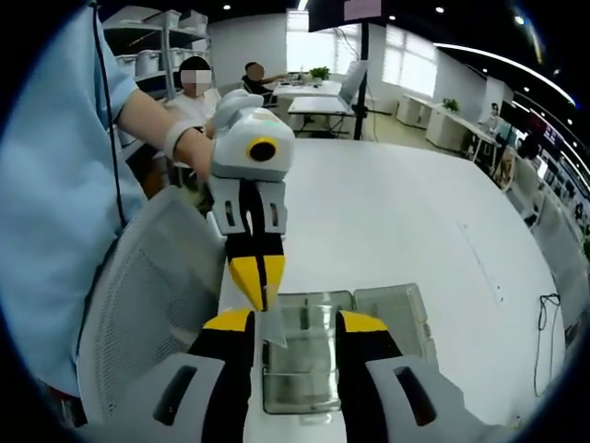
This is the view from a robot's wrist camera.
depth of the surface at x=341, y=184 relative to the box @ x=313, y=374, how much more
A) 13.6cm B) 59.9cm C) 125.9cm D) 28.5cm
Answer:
D)
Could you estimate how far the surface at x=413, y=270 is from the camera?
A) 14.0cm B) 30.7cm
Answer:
B)
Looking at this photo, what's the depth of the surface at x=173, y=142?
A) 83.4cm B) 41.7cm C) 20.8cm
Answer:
C)
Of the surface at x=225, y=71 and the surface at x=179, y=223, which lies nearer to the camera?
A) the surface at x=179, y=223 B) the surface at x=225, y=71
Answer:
A)
